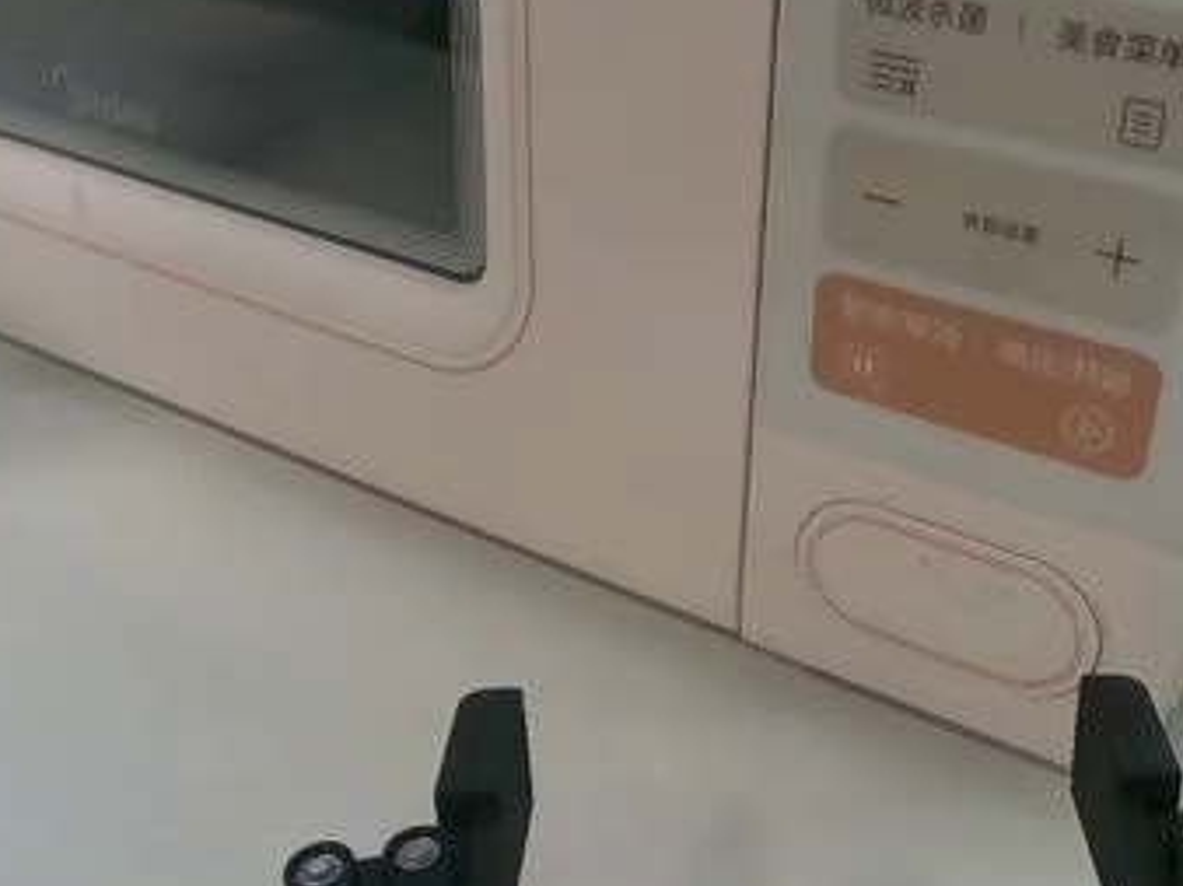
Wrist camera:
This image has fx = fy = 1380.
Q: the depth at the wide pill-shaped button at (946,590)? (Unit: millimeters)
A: 248
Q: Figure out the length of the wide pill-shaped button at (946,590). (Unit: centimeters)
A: 5.6
